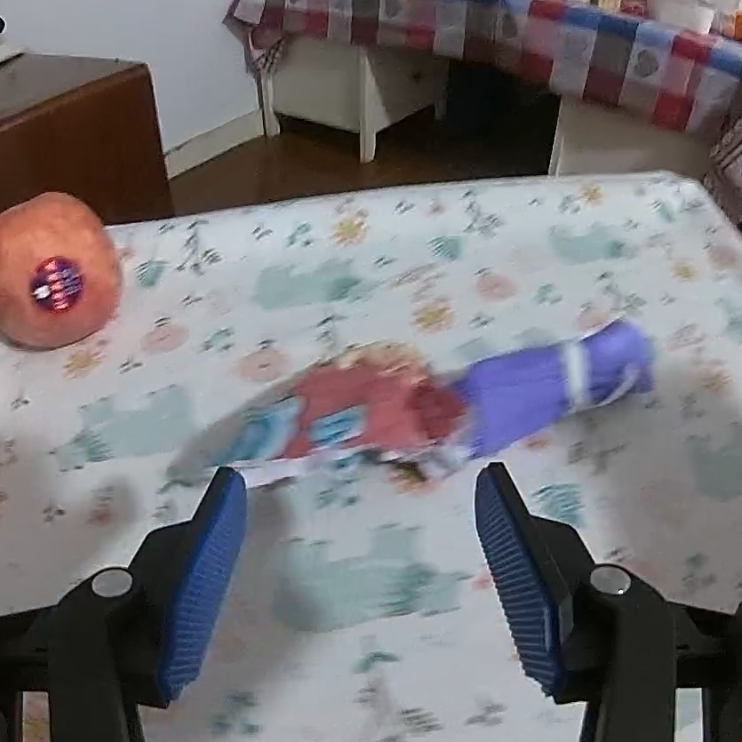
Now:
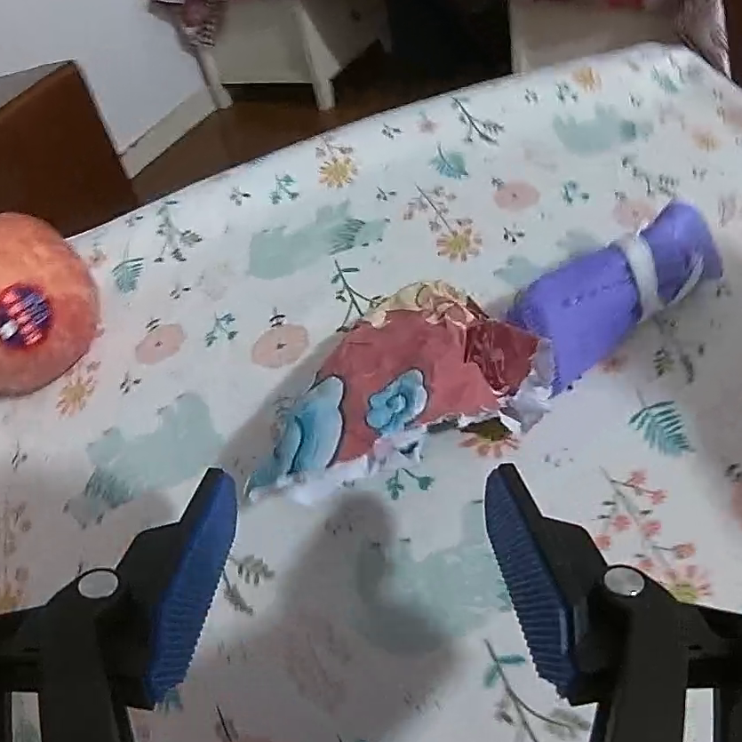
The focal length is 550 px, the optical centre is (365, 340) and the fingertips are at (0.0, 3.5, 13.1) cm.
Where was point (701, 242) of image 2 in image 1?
[639, 358]
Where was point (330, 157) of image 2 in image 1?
[347, 216]
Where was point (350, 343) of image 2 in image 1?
[318, 375]
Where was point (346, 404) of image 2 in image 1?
[301, 418]
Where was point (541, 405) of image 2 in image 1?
[458, 461]
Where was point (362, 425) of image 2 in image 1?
[309, 435]
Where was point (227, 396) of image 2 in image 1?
[210, 396]
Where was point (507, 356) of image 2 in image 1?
[441, 415]
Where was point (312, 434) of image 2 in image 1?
[268, 435]
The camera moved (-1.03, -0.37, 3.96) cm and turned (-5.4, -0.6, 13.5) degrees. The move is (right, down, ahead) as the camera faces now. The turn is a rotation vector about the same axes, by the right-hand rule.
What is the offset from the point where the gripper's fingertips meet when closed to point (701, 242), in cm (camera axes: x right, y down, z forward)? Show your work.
Match in image 1: (639, 358)
Lens distortion: too large to triangulate
Depth ≈ 18.2 cm
Right of the camera ≈ 13.0 cm
Down from the camera ≈ -3.8 cm
From the fingertips = (right, down, depth) - fingertips = (13.0, -3.8, 18.2) - (0.0, 3.5, 13.1) = (13.0, -7.3, 5.1) cm
Would closing now pinch that exact spot? no
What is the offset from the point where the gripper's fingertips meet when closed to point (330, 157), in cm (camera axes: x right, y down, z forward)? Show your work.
Match in image 1: (347, 216)
Lens distortion: small
Without the rotation = (347, 216) rotated by (5.4, 0.6, -13.5) degrees = (317, 168)
Disparity in x = 317 - 330 = -13 px
Pixels from centre = 317 - 365 = -48 px
Depth = (focal length * move right - pixels from centre * move ahead) / disparity = (550 * (-1.03) - (-48) * 3.96) / (-13) = (-566.5 - (-190.08)) / (-13) = -376.42 / (-13) = 29.0 cm
Right of the camera ≈ -2.0 cm
Down from the camera ≈ -10.0 cm
From the fingertips = (right, down, depth) - fingertips = (-2.0, -10.0, 29.0) - (0.0, 3.5, 13.1) = (-2.0, -13.5, 15.9) cm
Would closing now pinch that exact spot? no
